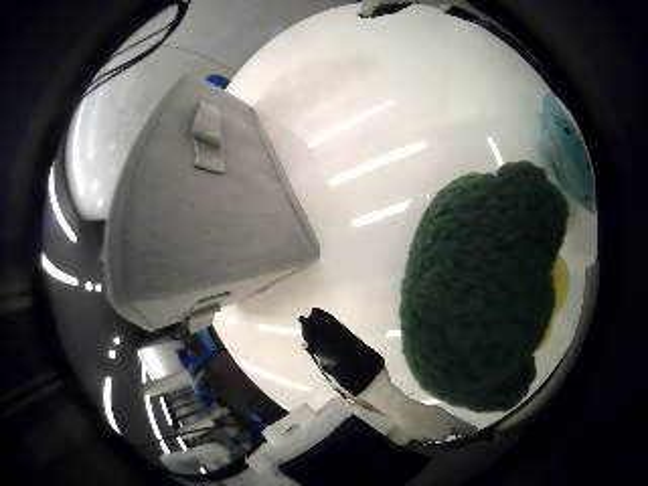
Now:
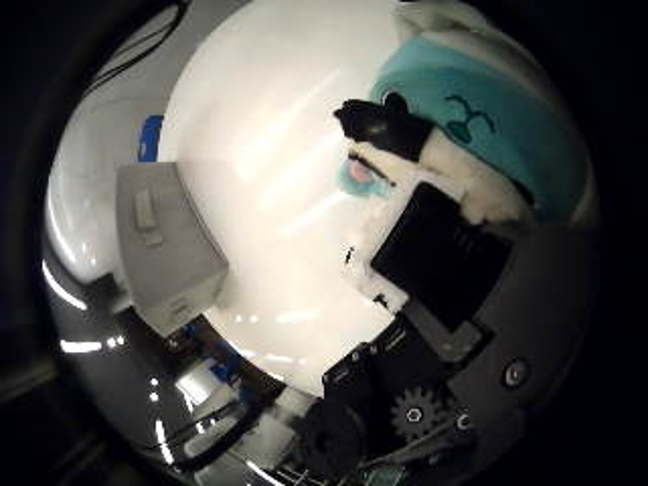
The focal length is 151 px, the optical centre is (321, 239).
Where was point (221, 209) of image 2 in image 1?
[347, 168]
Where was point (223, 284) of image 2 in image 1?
[283, 280]
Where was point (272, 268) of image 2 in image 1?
hidden
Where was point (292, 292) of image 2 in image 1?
hidden
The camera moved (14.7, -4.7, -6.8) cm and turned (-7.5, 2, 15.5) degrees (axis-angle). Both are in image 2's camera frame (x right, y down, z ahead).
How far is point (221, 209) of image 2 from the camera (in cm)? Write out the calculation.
In image 1: (347, 168)
Lens distortion: too large to triangulate
Estimated depth ≈ 19.7 cm
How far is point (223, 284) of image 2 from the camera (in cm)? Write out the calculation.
In image 1: (283, 280)
Lens distortion: too large to triangulate
Estimated depth ≈ 26.1 cm
